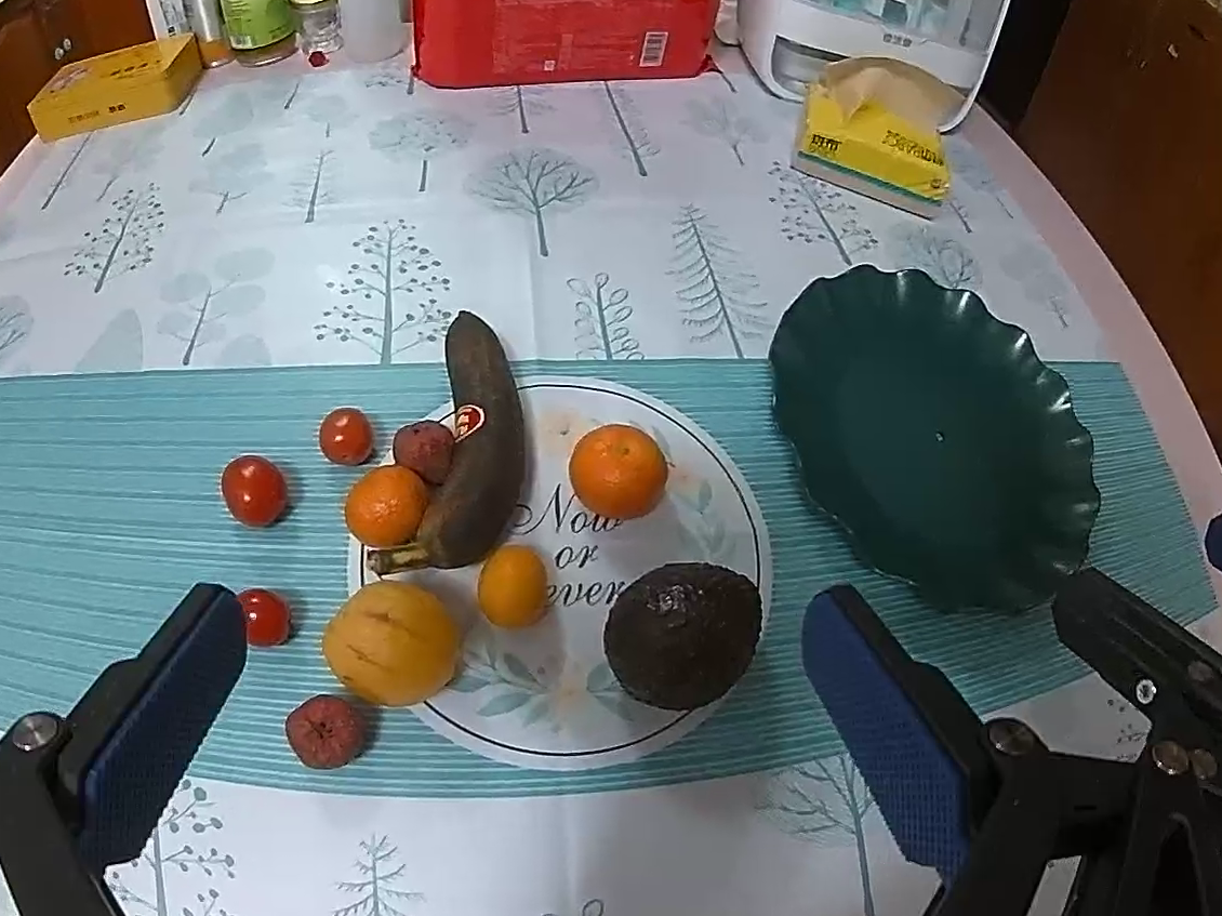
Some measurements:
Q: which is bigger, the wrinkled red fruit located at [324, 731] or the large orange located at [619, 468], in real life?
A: The large orange
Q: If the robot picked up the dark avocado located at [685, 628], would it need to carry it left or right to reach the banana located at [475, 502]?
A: Left
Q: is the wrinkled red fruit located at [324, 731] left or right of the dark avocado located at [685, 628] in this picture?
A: Left
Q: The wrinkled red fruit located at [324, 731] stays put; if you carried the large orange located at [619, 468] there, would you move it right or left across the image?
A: Left
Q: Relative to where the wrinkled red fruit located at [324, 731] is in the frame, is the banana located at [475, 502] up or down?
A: Up
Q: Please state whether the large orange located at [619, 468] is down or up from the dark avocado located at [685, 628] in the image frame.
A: Up
